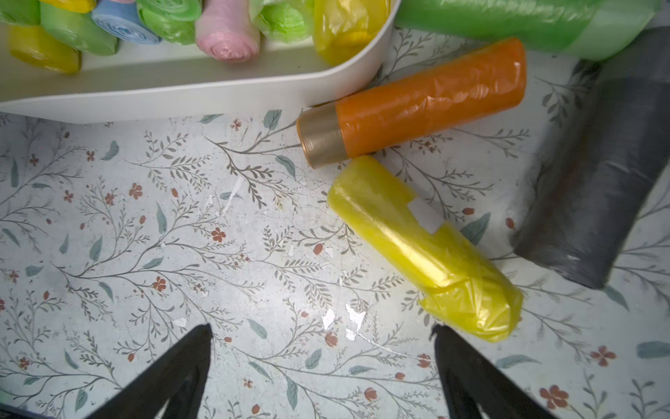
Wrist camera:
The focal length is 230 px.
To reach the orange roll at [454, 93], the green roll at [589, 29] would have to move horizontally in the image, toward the left.
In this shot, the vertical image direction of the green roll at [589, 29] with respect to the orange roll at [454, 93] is up.
